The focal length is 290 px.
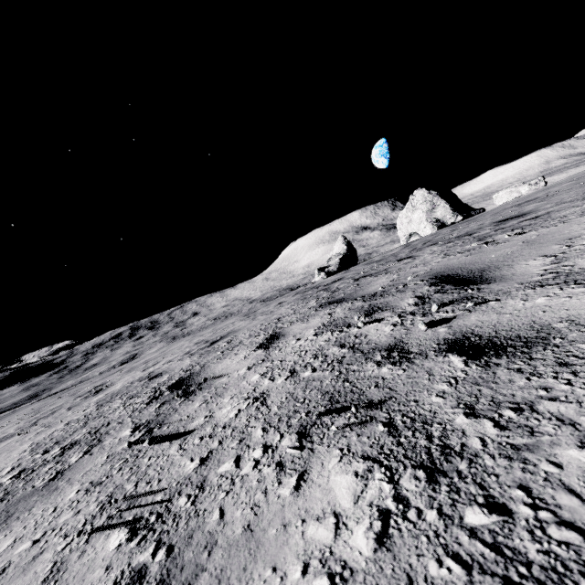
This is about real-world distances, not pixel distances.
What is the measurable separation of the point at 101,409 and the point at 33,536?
92.1 inches

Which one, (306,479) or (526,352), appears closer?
(306,479)

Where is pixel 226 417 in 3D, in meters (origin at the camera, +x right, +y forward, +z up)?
(-0.39, 1.70, -0.73)

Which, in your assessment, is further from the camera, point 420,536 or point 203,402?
point 203,402

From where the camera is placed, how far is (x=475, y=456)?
0.75 m

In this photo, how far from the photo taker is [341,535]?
70 cm

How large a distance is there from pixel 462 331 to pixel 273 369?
1.29 m

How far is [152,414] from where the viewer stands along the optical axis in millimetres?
2396

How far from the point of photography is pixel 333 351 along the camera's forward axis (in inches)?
79.4

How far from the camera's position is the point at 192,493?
1.12m

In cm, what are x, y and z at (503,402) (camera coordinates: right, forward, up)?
(64, 89, -33)

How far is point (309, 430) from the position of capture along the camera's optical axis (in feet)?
3.93

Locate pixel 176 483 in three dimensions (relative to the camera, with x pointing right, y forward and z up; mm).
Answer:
(-490, 1240, -808)

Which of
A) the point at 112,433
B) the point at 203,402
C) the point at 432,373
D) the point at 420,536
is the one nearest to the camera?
the point at 420,536

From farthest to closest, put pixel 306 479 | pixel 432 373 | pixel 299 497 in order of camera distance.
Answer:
pixel 432 373
pixel 306 479
pixel 299 497

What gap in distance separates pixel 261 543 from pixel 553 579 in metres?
0.62

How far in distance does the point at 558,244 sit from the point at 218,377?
2.94 meters

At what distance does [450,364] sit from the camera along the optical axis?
4.01ft

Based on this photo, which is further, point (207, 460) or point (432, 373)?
point (207, 460)

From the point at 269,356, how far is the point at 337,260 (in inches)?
611

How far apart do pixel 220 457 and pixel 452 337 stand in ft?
4.03

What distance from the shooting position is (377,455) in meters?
0.90

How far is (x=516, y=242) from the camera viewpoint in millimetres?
2891
